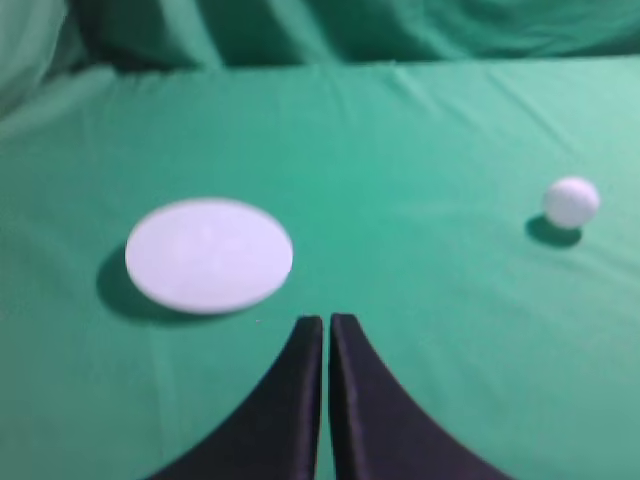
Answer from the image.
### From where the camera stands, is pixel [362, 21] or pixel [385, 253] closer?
The closer one is pixel [385, 253].

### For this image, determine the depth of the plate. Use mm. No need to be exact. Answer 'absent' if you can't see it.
Somewhere near 359 millimeters.

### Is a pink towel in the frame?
Nope

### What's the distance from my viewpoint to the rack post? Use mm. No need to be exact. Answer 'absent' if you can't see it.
absent

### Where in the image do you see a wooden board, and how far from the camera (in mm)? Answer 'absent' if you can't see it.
absent

